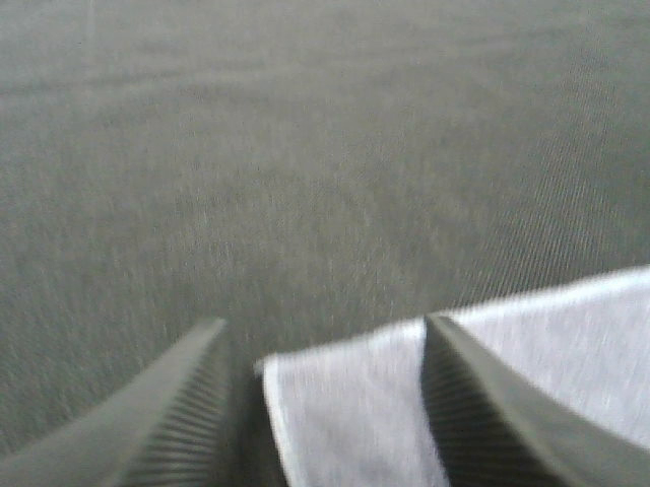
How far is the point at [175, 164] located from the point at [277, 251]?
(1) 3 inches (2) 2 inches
(1)
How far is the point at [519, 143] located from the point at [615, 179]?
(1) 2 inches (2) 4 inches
(1)
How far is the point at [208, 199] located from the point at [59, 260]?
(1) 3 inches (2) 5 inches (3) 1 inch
(1)
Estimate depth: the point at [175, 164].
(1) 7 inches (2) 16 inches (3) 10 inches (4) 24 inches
(3)
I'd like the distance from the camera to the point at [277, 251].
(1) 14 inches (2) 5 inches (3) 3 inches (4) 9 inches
(4)
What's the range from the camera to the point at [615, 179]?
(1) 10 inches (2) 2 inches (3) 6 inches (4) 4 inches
(1)
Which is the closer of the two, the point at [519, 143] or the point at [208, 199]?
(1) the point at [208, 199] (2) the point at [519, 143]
(1)
